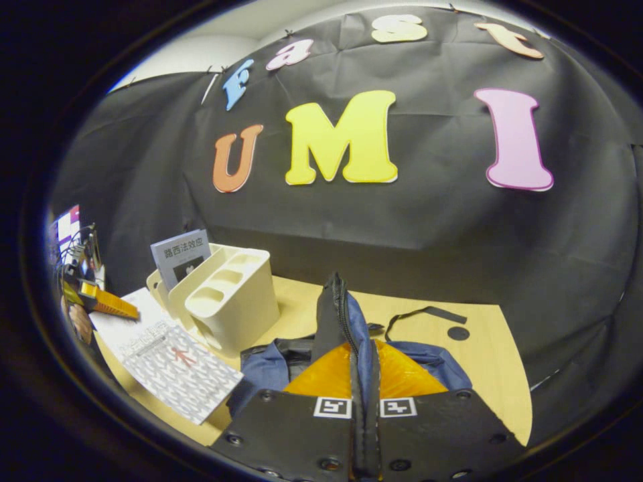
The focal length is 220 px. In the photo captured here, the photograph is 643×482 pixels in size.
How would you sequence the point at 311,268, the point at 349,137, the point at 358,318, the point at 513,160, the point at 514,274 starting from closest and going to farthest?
the point at 358,318 → the point at 513,160 → the point at 514,274 → the point at 349,137 → the point at 311,268

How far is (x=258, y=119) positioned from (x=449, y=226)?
2.585 feet

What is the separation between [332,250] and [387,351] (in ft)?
1.68

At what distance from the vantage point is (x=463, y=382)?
208mm

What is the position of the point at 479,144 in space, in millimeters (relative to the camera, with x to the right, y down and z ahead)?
(329, -256, 347)

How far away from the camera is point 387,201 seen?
0.51m

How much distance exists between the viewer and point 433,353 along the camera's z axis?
293 mm

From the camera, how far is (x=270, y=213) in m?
0.73

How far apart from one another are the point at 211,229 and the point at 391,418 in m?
1.08

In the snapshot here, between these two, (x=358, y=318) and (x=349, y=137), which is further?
(x=349, y=137)

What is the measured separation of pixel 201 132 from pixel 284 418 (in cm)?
135.3

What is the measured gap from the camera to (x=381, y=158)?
19.58 inches

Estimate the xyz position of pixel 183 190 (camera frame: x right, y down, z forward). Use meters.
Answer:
(-0.826, -0.352, 1.078)

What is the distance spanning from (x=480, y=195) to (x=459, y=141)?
0.15 metres

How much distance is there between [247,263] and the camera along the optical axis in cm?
49.0

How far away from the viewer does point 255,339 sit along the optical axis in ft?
1.40

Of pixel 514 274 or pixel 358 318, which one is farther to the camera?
pixel 514 274

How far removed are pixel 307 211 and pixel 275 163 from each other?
0.23 meters

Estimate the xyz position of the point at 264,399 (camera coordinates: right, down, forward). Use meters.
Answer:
(-0.026, 0.067, 0.061)

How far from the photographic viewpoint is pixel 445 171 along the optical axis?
1.358 ft

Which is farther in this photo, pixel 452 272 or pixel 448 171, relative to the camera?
pixel 452 272

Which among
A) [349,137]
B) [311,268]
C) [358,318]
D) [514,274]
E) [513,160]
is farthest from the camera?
[311,268]

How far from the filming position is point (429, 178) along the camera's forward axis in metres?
0.44
